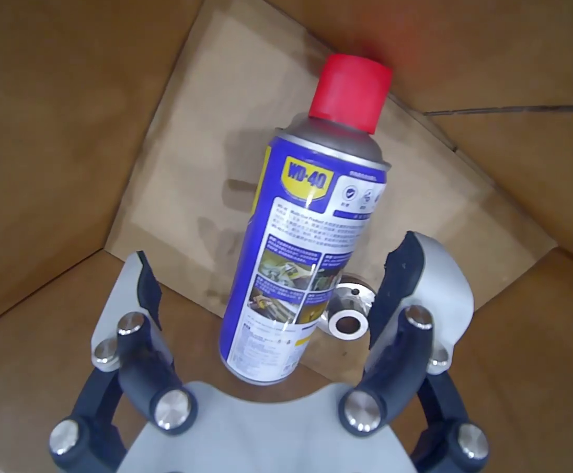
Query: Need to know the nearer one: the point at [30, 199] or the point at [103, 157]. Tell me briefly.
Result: Going with the point at [30, 199].
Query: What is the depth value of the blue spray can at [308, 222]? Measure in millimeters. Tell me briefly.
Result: I'd estimate 116 millimetres.
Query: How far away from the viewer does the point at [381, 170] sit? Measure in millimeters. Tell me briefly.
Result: 115 millimetres, roughly.
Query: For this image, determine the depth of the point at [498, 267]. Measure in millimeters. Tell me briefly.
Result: 188 millimetres or so.
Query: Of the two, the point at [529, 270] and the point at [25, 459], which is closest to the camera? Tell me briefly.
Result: That would be the point at [25, 459].
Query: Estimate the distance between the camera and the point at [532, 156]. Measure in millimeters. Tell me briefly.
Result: Approximately 98 millimetres.
